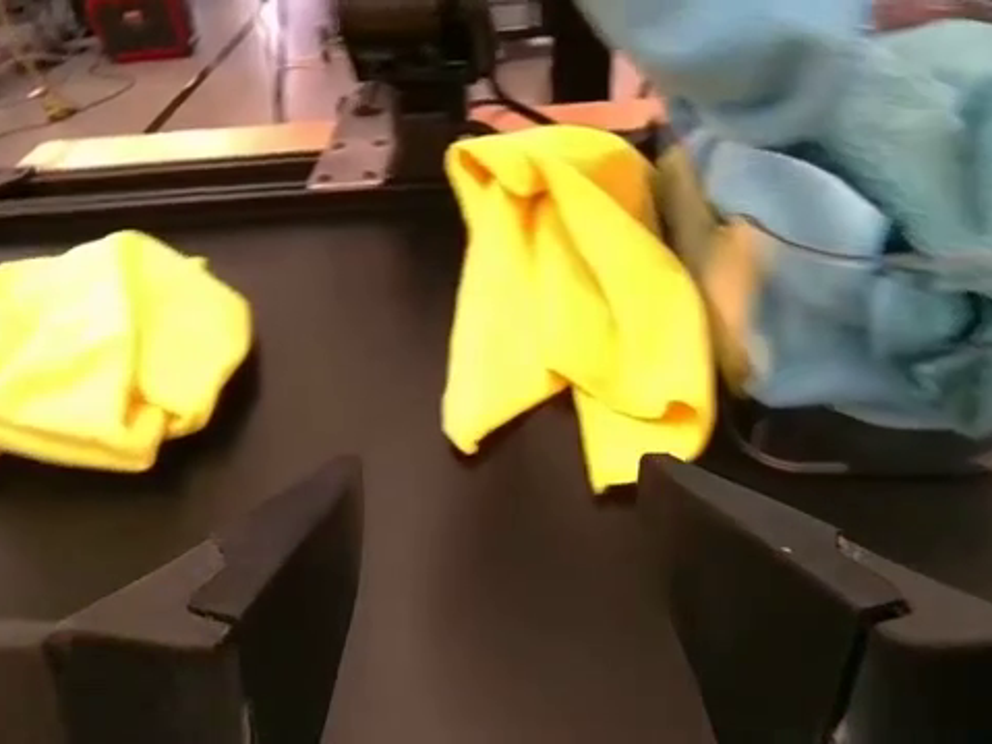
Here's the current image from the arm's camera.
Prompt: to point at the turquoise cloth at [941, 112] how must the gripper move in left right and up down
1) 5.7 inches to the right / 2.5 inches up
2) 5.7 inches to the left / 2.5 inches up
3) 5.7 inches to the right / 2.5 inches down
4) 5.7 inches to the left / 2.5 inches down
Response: 1

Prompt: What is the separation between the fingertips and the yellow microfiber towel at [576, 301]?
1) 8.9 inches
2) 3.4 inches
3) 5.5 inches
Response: 1

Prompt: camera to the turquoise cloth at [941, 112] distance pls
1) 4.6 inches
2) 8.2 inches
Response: 2

